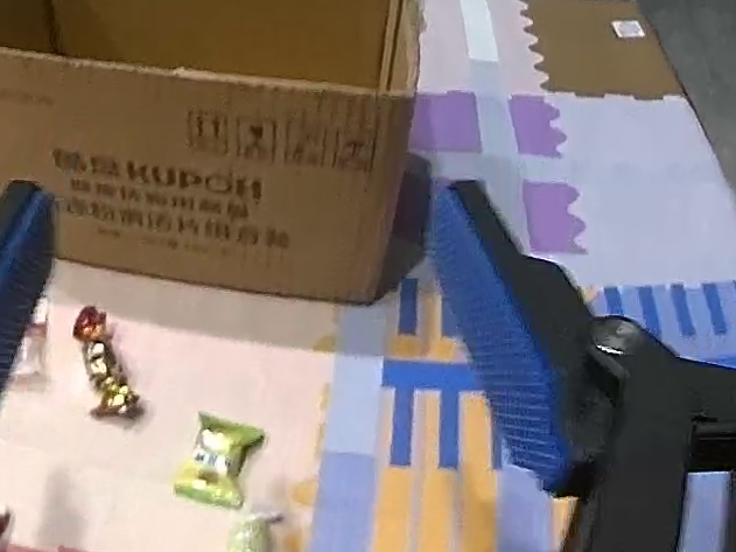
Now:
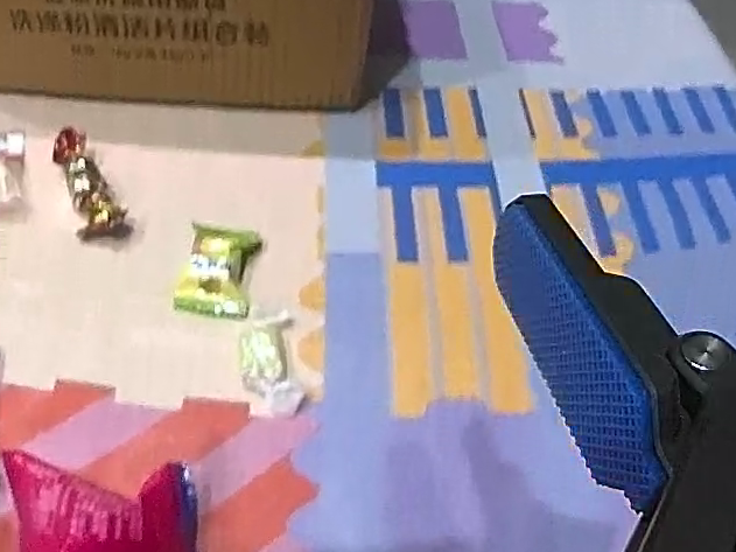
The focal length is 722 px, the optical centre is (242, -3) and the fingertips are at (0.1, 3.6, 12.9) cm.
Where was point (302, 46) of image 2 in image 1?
[321, 253]
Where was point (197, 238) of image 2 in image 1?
[202, 429]
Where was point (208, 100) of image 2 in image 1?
[228, 285]
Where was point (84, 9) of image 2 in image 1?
[110, 201]
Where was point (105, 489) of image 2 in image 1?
out of view
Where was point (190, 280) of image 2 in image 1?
[191, 470]
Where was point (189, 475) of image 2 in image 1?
out of view
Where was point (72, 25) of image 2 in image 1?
[98, 211]
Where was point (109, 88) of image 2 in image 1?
[133, 264]
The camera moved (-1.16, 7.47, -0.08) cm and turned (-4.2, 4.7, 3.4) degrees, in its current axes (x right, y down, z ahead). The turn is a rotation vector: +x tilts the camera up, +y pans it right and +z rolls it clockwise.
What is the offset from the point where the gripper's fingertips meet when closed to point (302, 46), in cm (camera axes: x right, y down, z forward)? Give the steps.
Same point in image 1: (321, 253)
Lens distortion: too large to triangulate
Estimated depth: about 35.0 cm
Right of the camera = (x - centre x) * depth / focal length = (302 - 242) * 35.0 / 722 = 2.9 cm
Down from the camera = (y - centre y) * depth / focal length = (46 - (-3)) * 35.0 / 722 = 2.4 cm
From the fingertips = (right, down, depth) - fingertips = (2.9, 2.4, 35.0) - (0.1, 3.6, 12.9) = (2.8, -1.2, 22.1) cm
If I closed now, would that point be between the fingertips? no
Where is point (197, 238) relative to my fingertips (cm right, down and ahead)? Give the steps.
Same point in image 1: (202, 429)
Lens distortion: too large to triangulate
Estimated depth: about 30.1 cm
Right of the camera: about -2.0 cm
Down from the camera: about 10.5 cm
From the fingertips = (right, down, depth) - fingertips = (-2.0, 10.5, 30.1) - (0.1, 3.6, 12.9) = (-2.1, 6.9, 17.2) cm
If I closed now, would that point be between the fingertips? no
